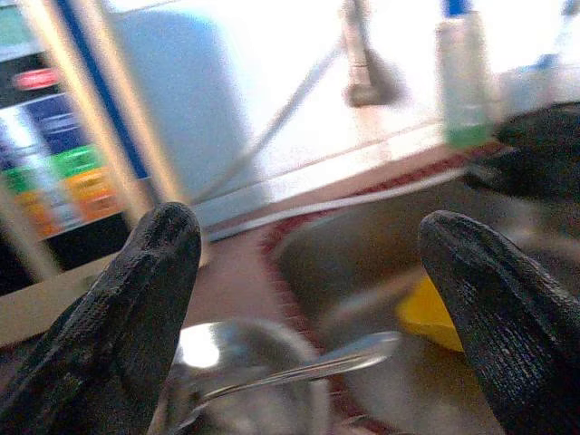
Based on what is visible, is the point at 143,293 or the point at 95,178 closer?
the point at 143,293

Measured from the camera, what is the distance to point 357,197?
0.462 m

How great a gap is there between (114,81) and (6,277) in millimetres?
182

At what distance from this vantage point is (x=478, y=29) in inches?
18.58

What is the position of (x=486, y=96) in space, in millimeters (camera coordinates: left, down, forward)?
(-271, -169, 505)

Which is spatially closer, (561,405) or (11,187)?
(561,405)

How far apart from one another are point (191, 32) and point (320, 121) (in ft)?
0.649

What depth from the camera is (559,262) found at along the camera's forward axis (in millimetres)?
476

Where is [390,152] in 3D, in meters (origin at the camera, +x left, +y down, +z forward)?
(-0.148, -0.098, 0.552)

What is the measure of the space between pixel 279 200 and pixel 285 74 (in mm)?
170

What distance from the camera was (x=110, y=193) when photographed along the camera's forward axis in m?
0.302

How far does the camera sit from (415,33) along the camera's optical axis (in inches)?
20.09

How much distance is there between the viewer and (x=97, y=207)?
302mm

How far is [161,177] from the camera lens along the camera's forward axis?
31.5 centimetres

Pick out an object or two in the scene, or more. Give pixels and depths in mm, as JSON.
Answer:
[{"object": "spoon", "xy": [308, 370], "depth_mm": 195}]

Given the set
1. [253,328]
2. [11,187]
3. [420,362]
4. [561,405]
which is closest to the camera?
[561,405]

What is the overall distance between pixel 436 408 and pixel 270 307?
0.199 meters

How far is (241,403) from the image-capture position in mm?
216
